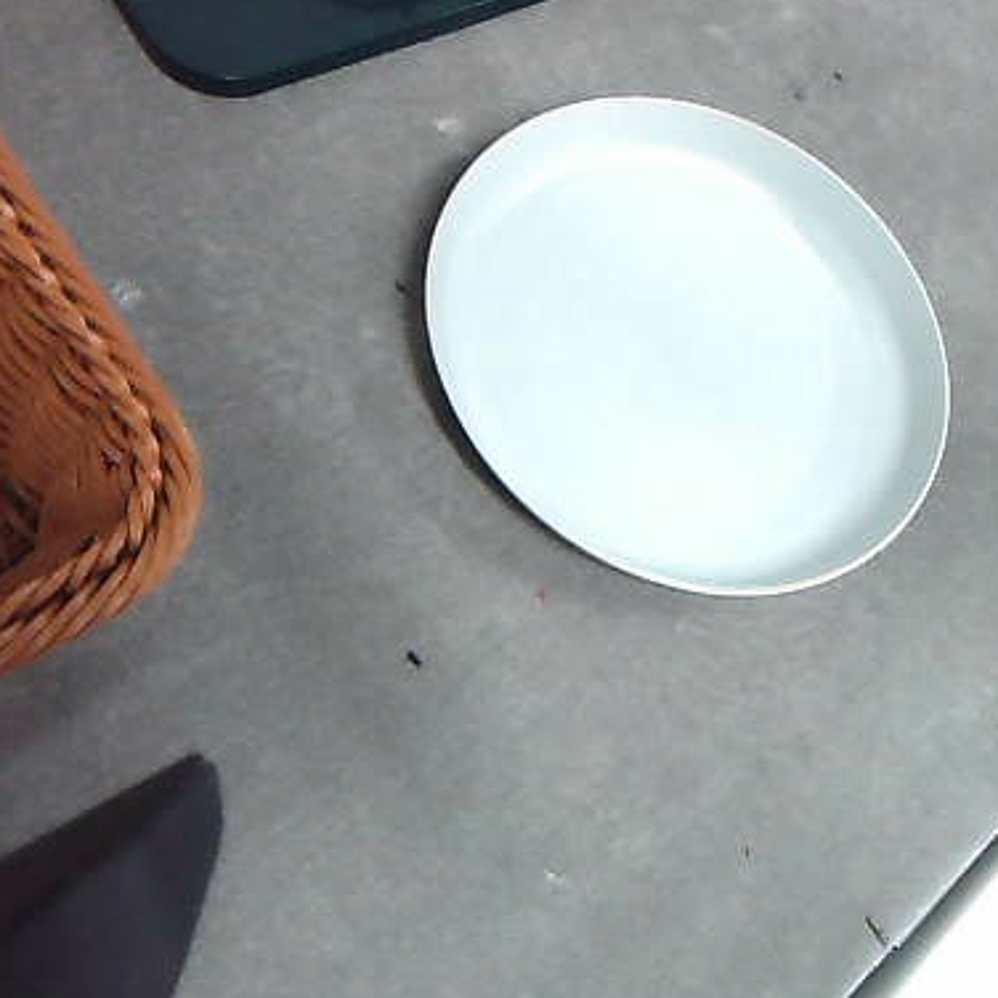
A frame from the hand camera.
To get my fingers lined up with the plate seen at x=683, y=338, which way and how far do I move sideways, in centimetres?
right by 0.3 centimeters
